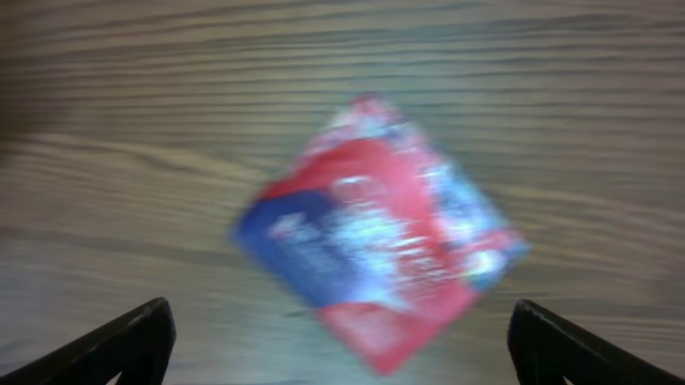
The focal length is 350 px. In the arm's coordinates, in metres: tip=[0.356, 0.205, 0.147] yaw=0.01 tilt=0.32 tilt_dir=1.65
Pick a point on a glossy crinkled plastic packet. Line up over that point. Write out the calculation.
Glossy crinkled plastic packet: pixel (338, 245)
Spot straight below the gripper: (344, 235)
Offset right in the picture ≈ -0.003 m
Offset up in the picture ≈ -0.006 m
Picture right, in the arm's axes = (cos(yaw), sin(yaw)) = (cos(0.01), sin(0.01)) = (1.000, 0.010)
Picture up, in the arm's axes = (-sin(yaw), cos(yaw)) = (-0.010, 1.000)
Move = offset right × picture right + offset up × picture up = -0.003 × (1.000, 0.010) + (-0.006) × (-0.010, 1.000) = (-0.003, -0.006) m
Target = tip + move = (0.356, 0.205) + (-0.003, -0.006) = (0.353, 0.199) m
Length of the move = √((-0.003)² + (-0.006)²) = 0.007 m
Lined up before moving (within 0.02 m)? 0.007 < 0.02, so yes
